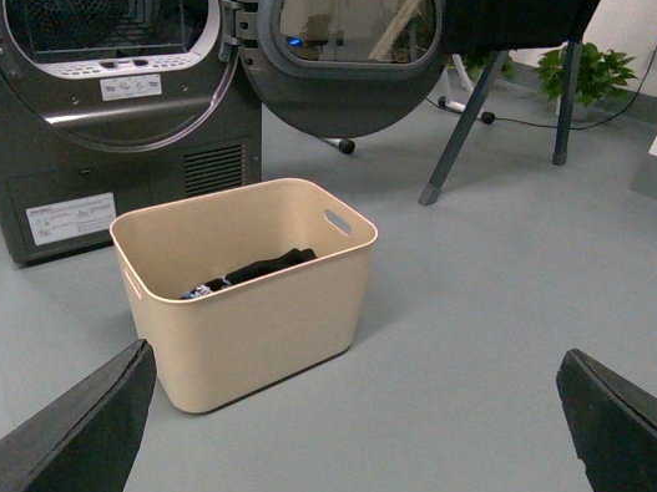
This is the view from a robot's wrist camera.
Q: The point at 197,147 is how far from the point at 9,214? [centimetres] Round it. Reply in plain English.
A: 42 cm
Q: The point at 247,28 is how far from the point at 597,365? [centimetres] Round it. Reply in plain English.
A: 111 cm
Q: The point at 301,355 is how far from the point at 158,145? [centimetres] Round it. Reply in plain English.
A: 58 cm
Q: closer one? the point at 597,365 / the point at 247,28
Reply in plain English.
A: The point at 597,365 is in front.
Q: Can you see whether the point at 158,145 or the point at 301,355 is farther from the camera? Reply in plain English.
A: The farther one is the point at 158,145.
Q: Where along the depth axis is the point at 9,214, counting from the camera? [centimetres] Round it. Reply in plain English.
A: I'd estimate 99 cm.
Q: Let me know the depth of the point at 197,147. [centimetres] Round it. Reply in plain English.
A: I'd estimate 114 cm.
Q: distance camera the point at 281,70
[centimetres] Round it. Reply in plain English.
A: That's 111 cm.
